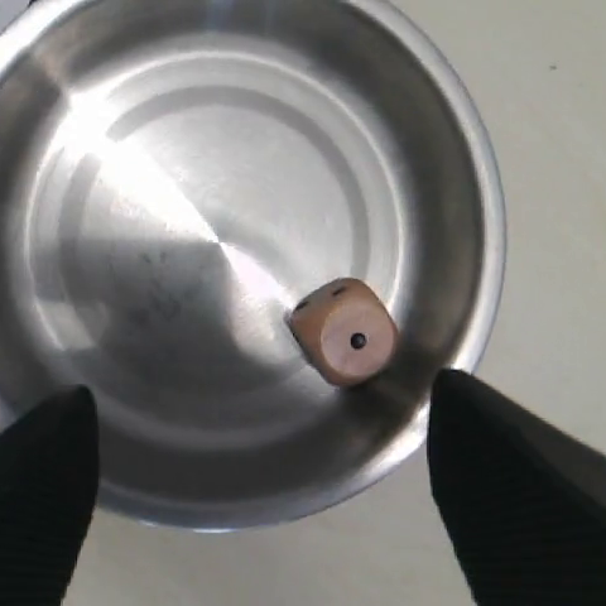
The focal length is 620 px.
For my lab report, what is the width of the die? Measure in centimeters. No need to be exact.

3 cm

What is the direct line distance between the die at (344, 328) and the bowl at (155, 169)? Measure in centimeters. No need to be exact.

9 cm

